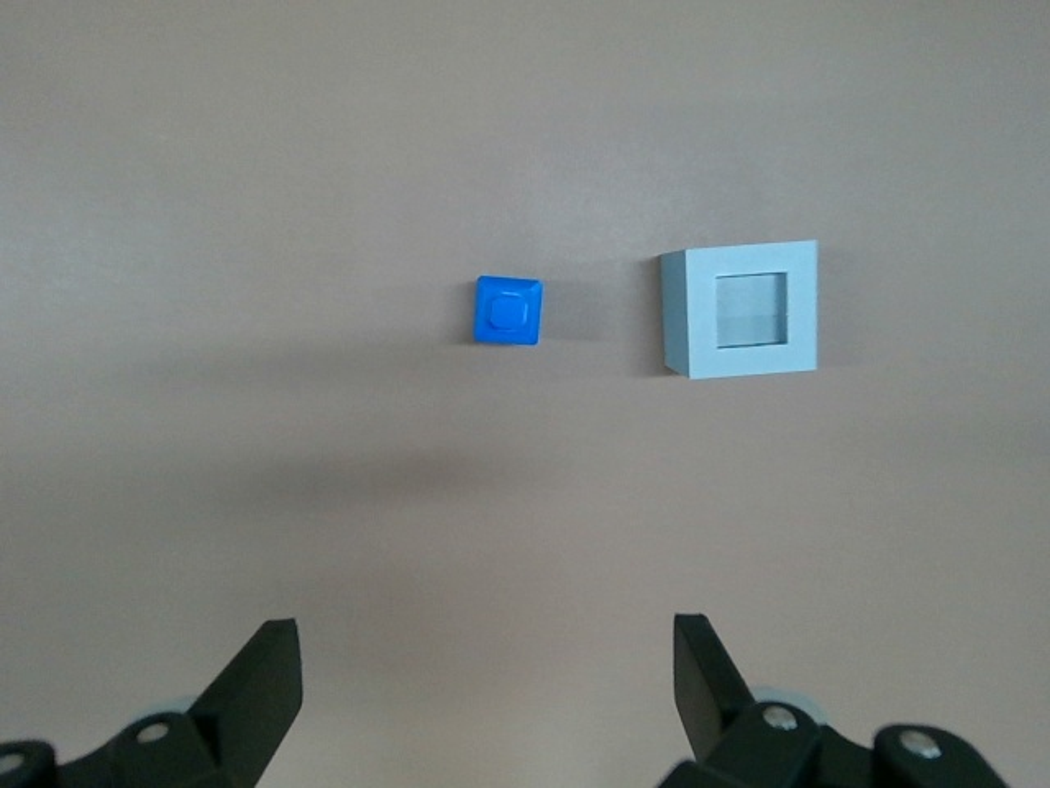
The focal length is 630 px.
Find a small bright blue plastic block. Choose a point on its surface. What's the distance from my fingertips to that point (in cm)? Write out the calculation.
Where the fingertips would meet: pixel (492, 612), depth ≈ 15.5 cm
Small bright blue plastic block: pixel (509, 304), depth ≈ 43.6 cm
Ahead = object depth - fingertip depth = 43.6 - 15.5 = 28.1 cm
Right of the fingertips ≈ -0.6 cm
Down from the fingertips ≈ -11.6 cm
Total distance = √(ahead² + right² + down²) = √(28.1² + (-0.6)² + (-11.6)²) = 30.4 cm
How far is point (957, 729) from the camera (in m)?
0.564
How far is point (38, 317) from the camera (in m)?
0.504
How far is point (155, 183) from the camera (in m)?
0.490
